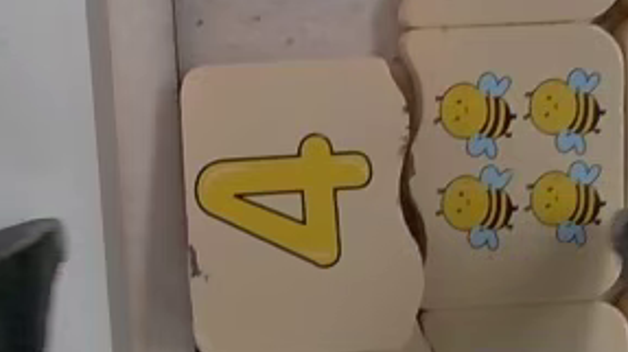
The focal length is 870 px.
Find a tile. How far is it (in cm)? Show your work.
Position in the image: (307, 259)
Edge pixels: (187, 215), (399, 204)
Apparent size = sqrt((399 - 187)**2 + (215 - 204)**2) = 212 px
Real size ~ 2.6 cm
Distance = focal length * real size / apparent size = 870 * 2.6 / 212 = 10.7 cm
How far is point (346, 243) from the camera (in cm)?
10.5
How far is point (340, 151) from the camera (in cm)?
10.5
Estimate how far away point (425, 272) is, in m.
0.110
